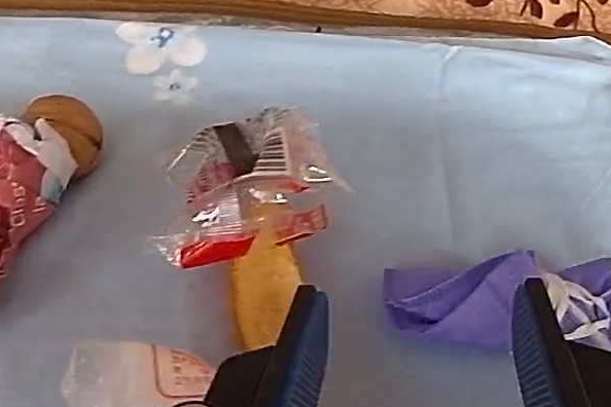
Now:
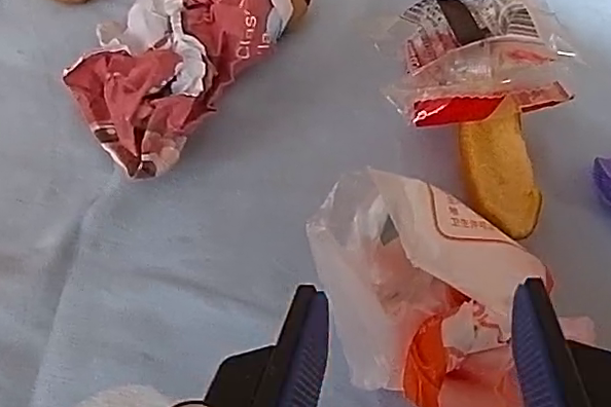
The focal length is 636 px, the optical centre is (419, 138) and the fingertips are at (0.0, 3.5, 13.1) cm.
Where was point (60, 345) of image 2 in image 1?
out of view
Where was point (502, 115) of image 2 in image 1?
[259, 251]
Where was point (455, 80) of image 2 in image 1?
[205, 226]
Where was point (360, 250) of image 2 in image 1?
out of view
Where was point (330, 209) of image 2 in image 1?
[74, 374]
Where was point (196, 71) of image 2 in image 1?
out of view
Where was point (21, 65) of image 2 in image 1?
out of view
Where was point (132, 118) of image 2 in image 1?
out of view
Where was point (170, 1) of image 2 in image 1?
out of view
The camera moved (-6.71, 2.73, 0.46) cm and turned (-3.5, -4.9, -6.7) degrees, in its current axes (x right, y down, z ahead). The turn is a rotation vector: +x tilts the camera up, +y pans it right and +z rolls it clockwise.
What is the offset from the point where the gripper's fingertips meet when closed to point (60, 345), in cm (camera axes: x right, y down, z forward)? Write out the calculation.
Match in image 1: out of view, so can't triangulate
Depth by eye ≈ 14.1 cm
Right of the camera ≈ -9.4 cm
Down from the camera ≈ 5.4 cm
Offset = (right, down, depth) - fingertips = (-9.4, 5.4, 14.1) - (0.0, 3.5, 13.1) = (-9.4, 1.9, 1.0) cm
Is that point where the fingertips would close? no
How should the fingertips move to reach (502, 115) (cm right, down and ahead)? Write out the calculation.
Match in image 1: (259, 251)
Lens distortion: small
Corrected for the turn = (259, 251) rotated by (3.5, 4.9, 6.7) degrees = (307, 194)
Disparity in x = 307 - 502 = -195 px
Pixels from centre = 307 - 419 = -112 px
Depth = (focal length · move right - pixels from centre · move ahead) / disparity = (636 · (-6.71) - (-112) · 0.46) / (-195) = (-4267.56 - (-51.52)) / (-195) = -4216.04 / (-195) = 21.6 cm
Right of the camera = (x - centre x) · depth / focal length = (502 - 419) · 21.6 / 636 = 2.8 cm
Down from the camera = (y - centre y) · depth / focal length = (115 - 138) · 21.6 / 636 = -0.8 cm
Offset = (right, down, depth) - fingertips = (2.8, -0.8, 21.6) - (0.0, 3.5, 13.1) = (2.8, -4.3, 8.5) cm
Is that point where the fingertips would close? no
